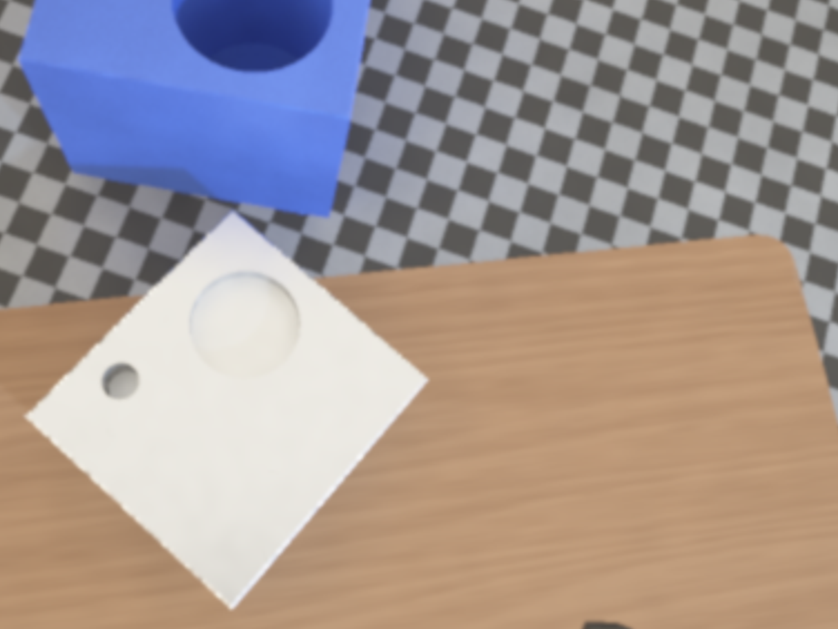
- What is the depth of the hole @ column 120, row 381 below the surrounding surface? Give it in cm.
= 1
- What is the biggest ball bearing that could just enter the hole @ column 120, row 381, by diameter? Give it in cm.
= 1
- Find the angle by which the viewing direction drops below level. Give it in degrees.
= 73
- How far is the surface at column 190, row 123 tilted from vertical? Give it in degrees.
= 0
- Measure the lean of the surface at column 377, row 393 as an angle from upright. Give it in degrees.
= 90
